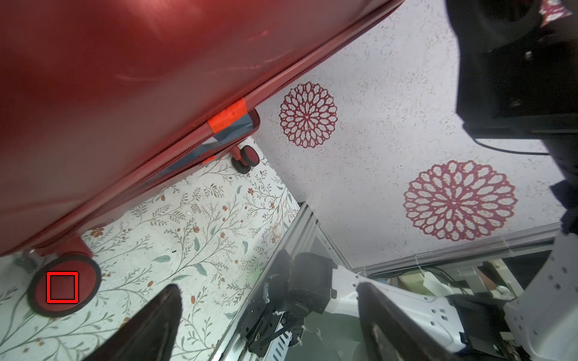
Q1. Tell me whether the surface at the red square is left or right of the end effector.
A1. left

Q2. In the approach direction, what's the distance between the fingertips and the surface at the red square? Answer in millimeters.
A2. Approximately 83 mm.

